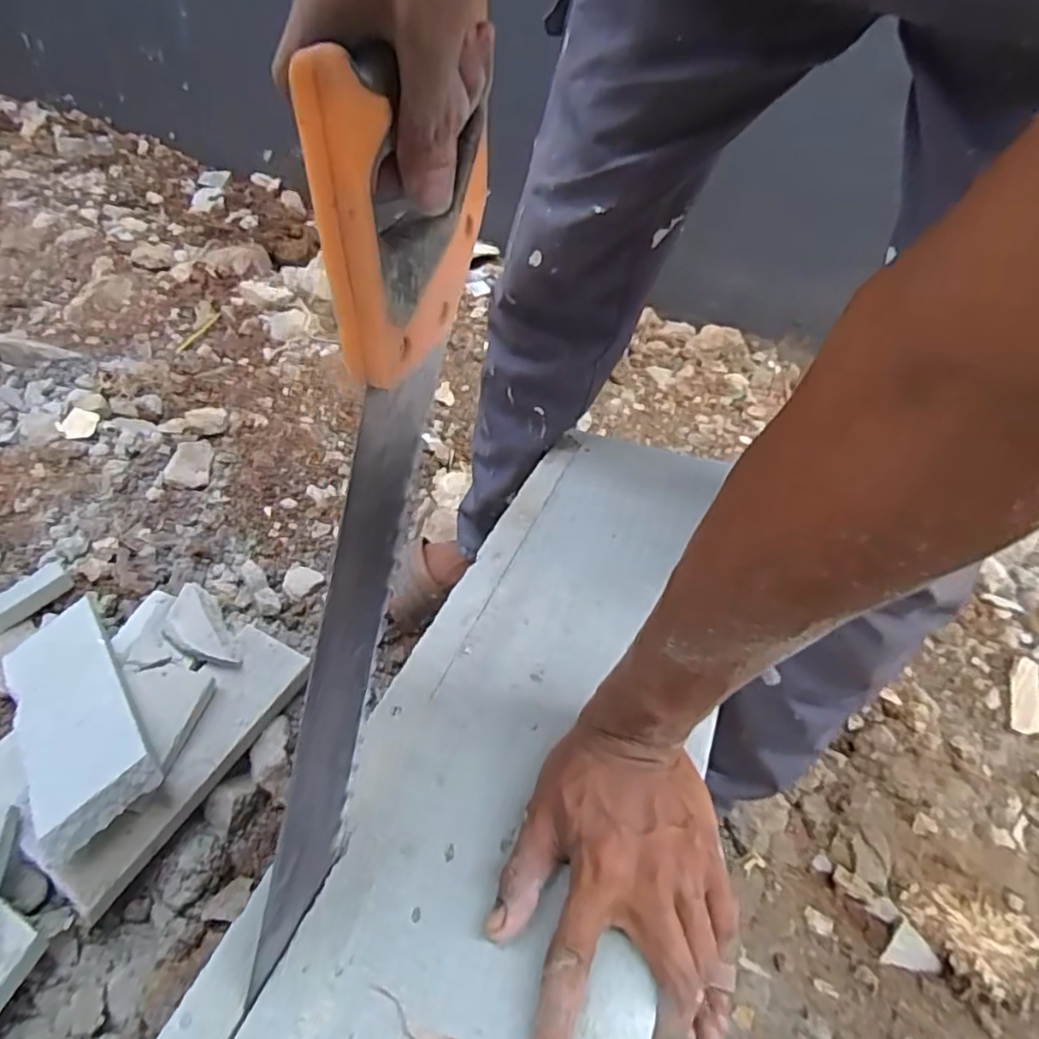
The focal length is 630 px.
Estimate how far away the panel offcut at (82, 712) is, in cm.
62.0
